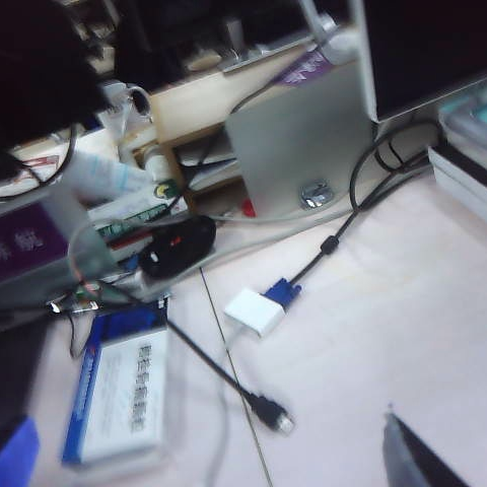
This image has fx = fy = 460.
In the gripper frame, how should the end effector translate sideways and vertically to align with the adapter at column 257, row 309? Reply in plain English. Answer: The alignment correction needed for the adapter at column 257, row 309 in the gripper's frame is 1.4 centimeters to the right and 23.0 centimeters down.
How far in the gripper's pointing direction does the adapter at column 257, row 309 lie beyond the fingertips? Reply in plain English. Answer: For the fingertips to be even with the adapter at column 257, row 309, the arm must advance 34.6 centimeters.
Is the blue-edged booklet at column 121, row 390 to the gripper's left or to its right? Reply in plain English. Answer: In the photo, the blue-edged booklet at column 121, row 390 is found to the left of the gripper.
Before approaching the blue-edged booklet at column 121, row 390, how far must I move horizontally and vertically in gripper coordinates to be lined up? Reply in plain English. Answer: The in-plane displacement from the gripper axis to the blue-edged booklet at column 121, row 390 amounts to 12.2 centimeters to the left and 27.1 centimeters down.
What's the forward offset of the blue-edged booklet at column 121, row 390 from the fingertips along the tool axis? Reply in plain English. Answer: To be level with the blue-edged booklet at column 121, row 390, the gripper must still advance 26.7 centimeters.
